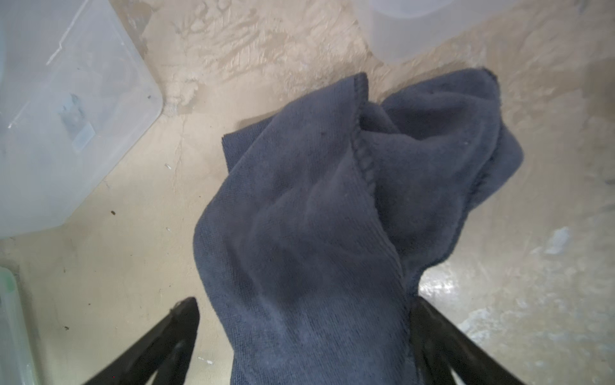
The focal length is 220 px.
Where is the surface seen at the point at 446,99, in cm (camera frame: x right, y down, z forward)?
(7.9, -4.7, 12.0)

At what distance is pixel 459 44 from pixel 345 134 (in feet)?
0.33

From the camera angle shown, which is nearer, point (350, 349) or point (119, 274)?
point (350, 349)

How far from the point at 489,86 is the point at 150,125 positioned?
0.27 metres

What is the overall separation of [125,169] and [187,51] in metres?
0.13

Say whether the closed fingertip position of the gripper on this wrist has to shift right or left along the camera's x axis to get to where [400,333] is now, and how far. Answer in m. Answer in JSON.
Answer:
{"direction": "right", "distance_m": 0.041}

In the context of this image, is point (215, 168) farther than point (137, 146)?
No

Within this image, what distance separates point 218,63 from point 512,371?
0.984 ft

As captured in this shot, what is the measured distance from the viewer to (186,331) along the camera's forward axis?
88 mm

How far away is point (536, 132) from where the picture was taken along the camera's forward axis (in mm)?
134

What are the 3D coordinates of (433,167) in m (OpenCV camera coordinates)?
(0.067, -0.011, 0.112)

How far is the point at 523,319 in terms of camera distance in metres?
0.14

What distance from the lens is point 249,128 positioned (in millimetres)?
160

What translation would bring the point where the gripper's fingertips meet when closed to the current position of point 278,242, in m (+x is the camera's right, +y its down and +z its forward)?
(-0.015, -0.025, 0.022)

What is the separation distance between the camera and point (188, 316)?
0.09 meters

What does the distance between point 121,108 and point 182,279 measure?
0.559 ft

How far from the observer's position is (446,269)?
0.15 metres

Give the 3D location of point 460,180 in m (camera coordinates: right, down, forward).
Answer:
(0.084, -0.005, 0.116)

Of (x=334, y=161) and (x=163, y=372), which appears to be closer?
(x=163, y=372)

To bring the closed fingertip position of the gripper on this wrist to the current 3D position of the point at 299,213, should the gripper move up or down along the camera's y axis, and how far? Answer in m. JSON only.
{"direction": "up", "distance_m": 0.039}

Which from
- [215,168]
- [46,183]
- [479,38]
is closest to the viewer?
[479,38]

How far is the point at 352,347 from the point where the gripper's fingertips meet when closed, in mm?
26

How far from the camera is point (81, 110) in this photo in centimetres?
23.3

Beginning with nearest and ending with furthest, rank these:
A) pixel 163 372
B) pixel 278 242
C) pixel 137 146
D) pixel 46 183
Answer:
pixel 163 372
pixel 278 242
pixel 137 146
pixel 46 183

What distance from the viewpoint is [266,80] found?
0.17m

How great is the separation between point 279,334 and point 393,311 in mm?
56

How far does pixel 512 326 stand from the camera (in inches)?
5.60
